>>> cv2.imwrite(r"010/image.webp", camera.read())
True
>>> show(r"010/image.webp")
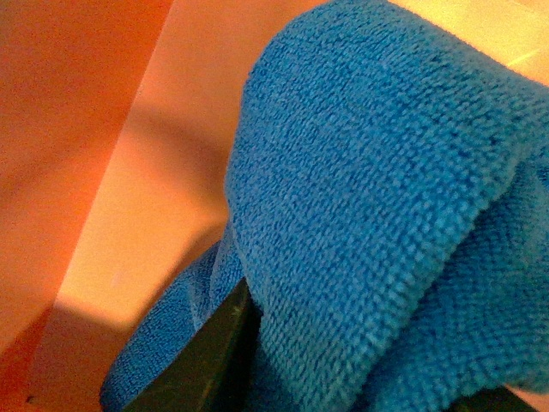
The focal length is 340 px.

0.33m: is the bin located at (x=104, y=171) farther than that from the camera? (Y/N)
N
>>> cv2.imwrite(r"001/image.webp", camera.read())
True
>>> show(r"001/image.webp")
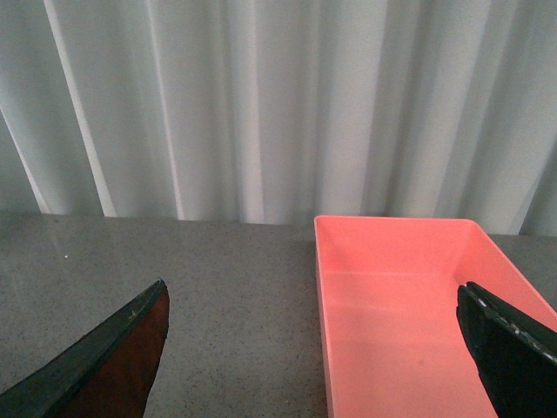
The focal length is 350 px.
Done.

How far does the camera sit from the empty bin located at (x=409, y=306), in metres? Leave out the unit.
0.499
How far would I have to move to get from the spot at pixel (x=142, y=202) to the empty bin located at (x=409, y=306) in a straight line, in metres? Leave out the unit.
0.553
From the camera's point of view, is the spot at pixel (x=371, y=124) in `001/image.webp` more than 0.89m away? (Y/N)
N
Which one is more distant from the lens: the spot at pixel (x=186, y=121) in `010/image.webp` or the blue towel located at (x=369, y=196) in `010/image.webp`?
spot at pixel (x=186, y=121) in `010/image.webp`
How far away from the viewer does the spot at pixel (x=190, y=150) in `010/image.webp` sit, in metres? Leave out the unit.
0.184
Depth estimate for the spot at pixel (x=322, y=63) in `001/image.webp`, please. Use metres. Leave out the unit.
0.557
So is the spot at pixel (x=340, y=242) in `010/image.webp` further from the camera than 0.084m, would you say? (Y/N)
N
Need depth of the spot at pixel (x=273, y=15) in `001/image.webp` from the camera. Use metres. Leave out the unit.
0.519
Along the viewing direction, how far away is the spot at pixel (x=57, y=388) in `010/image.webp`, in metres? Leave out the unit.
0.177
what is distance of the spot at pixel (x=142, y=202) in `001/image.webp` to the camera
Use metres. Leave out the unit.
0.730
